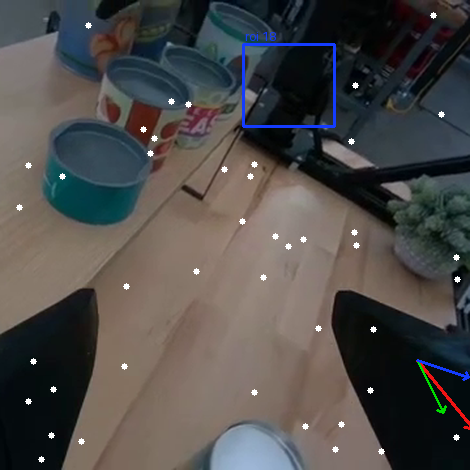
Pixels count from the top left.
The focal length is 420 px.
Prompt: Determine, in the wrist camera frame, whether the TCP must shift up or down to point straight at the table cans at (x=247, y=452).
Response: Down

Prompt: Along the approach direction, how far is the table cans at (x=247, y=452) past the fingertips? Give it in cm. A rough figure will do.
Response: 10 centimeters

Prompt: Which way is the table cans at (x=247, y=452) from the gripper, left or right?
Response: Right

